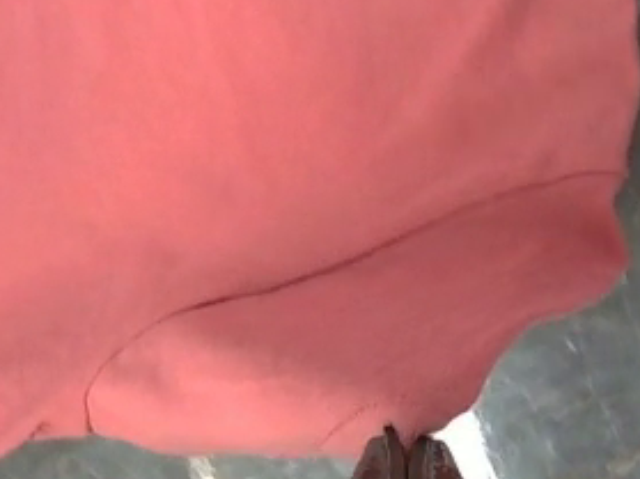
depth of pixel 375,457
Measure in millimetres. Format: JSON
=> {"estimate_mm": 130}
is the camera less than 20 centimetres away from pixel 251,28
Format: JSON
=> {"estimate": false}
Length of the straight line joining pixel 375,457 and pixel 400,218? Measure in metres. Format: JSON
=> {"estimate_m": 0.185}
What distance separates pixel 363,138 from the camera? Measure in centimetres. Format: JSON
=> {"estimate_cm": 31.3}
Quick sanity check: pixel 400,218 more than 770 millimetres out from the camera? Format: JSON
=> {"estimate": false}
